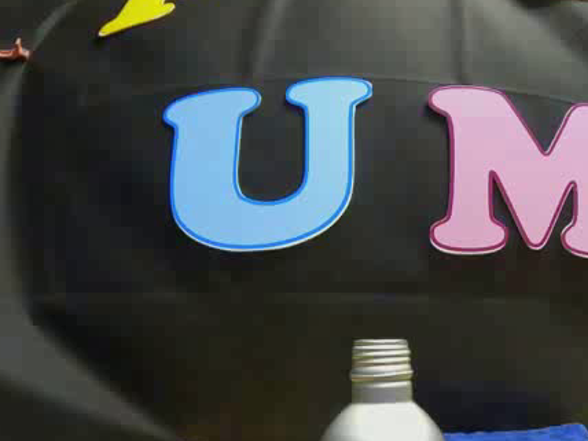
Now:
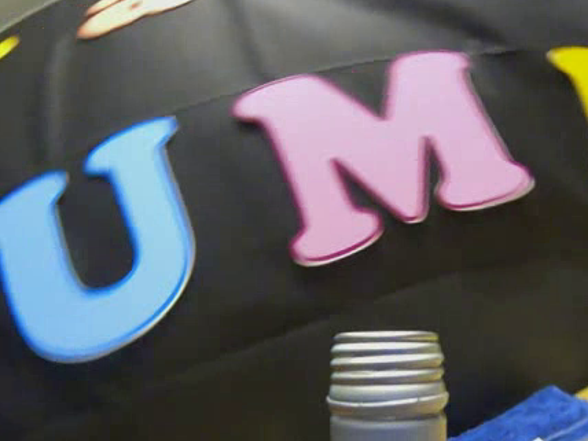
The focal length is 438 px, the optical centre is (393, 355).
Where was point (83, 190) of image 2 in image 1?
[273, 113]
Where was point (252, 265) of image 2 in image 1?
[392, 231]
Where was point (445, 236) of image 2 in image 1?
[554, 270]
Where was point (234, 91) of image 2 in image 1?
[433, 80]
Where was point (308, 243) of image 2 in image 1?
[444, 232]
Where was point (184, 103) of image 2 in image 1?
[385, 74]
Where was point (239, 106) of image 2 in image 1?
[434, 96]
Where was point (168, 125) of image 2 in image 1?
[365, 88]
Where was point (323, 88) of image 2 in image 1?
[507, 107]
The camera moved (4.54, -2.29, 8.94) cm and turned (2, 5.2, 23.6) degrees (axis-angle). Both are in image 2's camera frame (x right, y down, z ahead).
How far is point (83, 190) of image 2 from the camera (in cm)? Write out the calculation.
In image 1: (273, 113)
Lens distortion: too large to triangulate
Estimated depth ≈ 44.1 cm
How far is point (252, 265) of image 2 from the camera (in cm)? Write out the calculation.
In image 1: (392, 231)
Lens distortion: too large to triangulate
Estimated depth ≈ 50.4 cm
